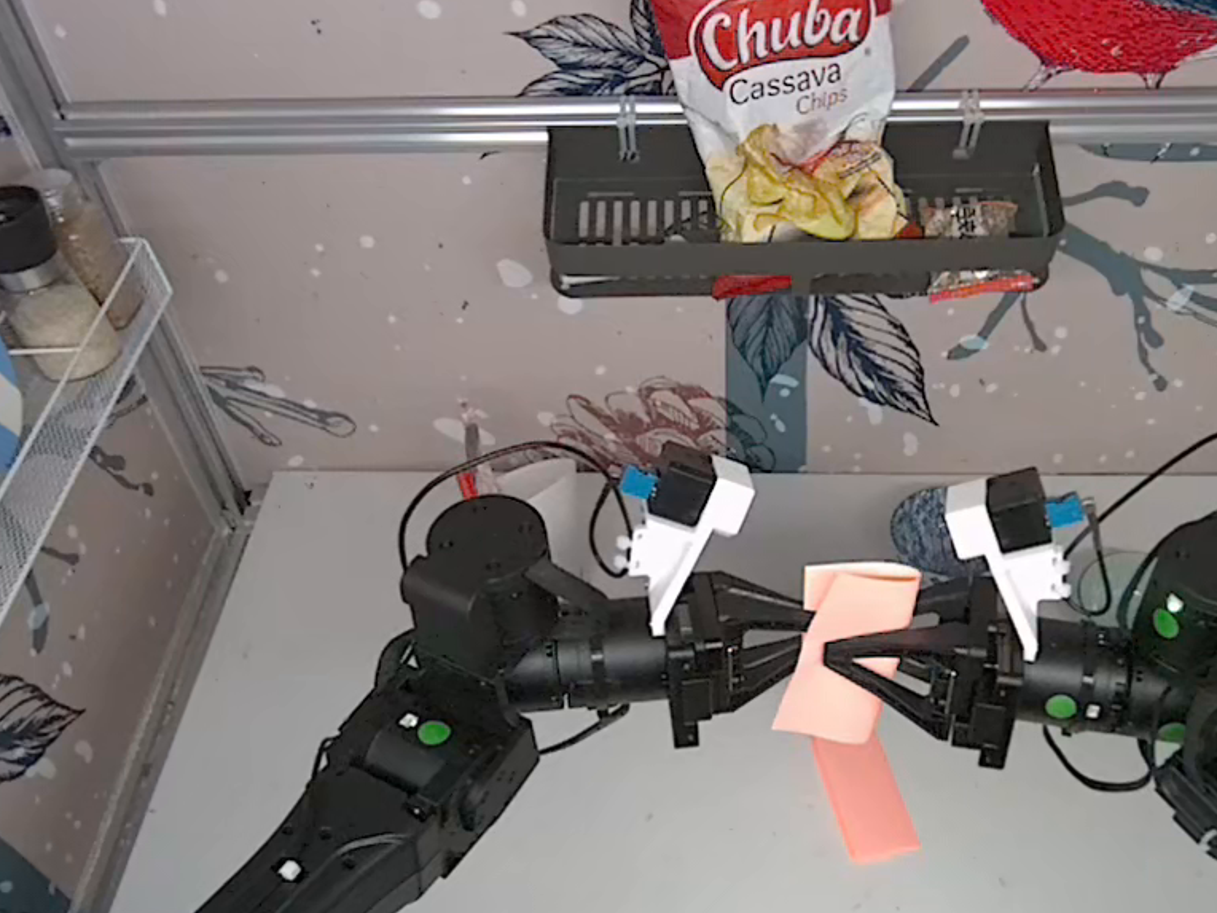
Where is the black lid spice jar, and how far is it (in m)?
(56, 330), 0.842 m
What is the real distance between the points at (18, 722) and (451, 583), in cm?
61.6
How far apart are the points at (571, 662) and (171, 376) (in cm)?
74.3
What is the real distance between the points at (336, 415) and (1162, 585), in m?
0.930
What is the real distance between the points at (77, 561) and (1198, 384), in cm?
109.8
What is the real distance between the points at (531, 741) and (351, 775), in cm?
8.9
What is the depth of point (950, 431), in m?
1.235
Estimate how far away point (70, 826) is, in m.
1.004
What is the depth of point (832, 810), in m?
0.993
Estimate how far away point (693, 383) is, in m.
1.204
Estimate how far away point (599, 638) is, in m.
0.599
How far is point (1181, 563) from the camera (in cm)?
54.4
